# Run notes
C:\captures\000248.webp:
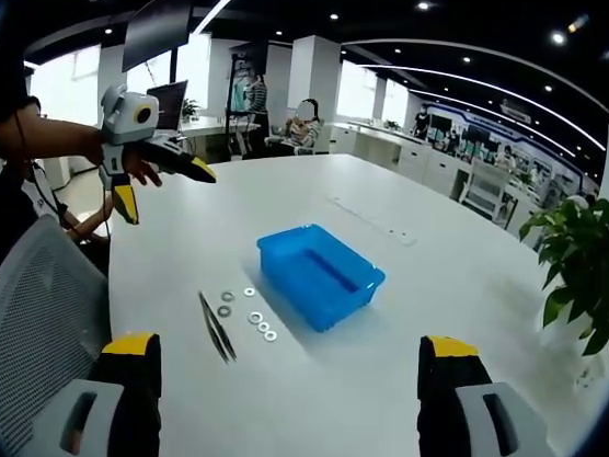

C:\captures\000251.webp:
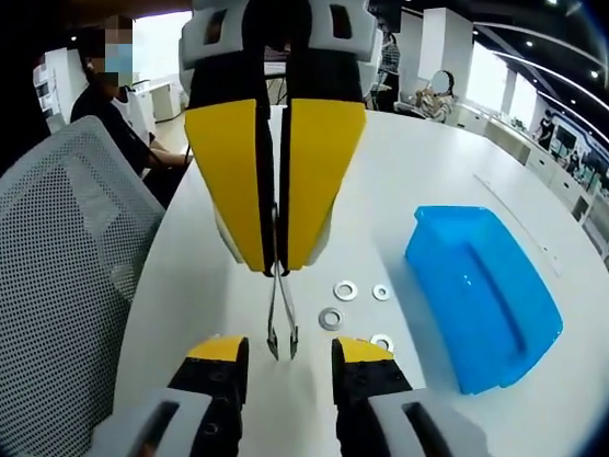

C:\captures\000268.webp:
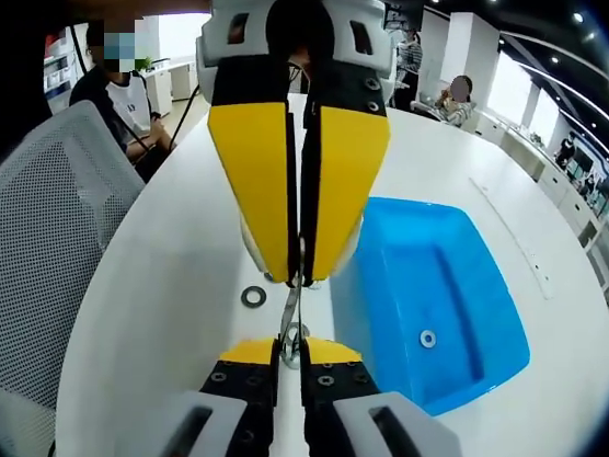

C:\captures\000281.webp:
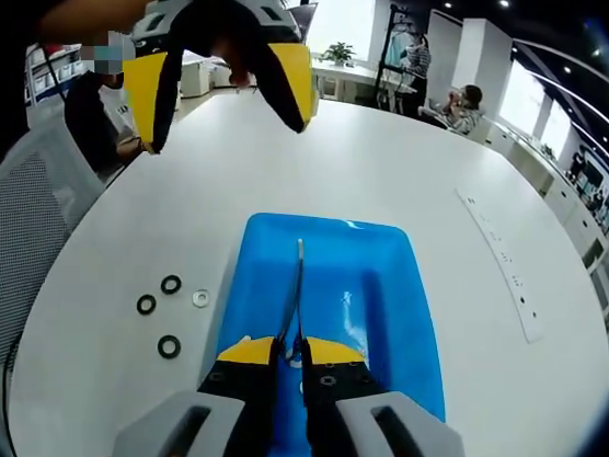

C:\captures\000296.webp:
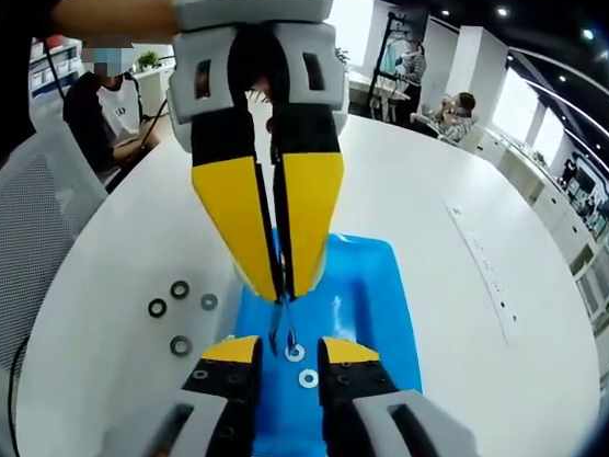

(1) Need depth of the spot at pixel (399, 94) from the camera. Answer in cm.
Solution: 177.7 centimeters.
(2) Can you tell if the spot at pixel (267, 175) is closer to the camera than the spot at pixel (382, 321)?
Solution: No.
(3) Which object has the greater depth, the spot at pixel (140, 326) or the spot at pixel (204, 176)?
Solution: The spot at pixel (140, 326).
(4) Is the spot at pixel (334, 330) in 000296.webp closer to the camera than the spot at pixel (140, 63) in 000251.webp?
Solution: Yes.
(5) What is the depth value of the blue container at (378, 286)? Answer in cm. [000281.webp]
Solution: 18.7 centimeters.
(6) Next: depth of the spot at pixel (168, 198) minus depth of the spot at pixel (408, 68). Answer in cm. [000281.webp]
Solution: -125.0 centimeters.
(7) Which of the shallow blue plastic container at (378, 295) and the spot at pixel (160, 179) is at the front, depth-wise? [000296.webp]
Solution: The shallow blue plastic container at (378, 295).
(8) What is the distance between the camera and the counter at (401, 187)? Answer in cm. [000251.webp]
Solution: 31.9 centimeters.
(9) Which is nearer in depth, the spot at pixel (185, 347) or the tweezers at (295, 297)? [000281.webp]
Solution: The spot at pixel (185, 347).
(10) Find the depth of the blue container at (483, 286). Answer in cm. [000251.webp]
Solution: 18.6 centimeters.
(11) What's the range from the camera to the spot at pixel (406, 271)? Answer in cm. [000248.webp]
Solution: 41.4 centimeters.
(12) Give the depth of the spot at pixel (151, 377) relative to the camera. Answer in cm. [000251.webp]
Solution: 11.1 centimeters.
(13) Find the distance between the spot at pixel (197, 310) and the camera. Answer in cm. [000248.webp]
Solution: 27.7 centimeters.
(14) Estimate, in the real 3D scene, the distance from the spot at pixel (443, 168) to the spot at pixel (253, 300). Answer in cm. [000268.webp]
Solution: 42.5 centimeters.
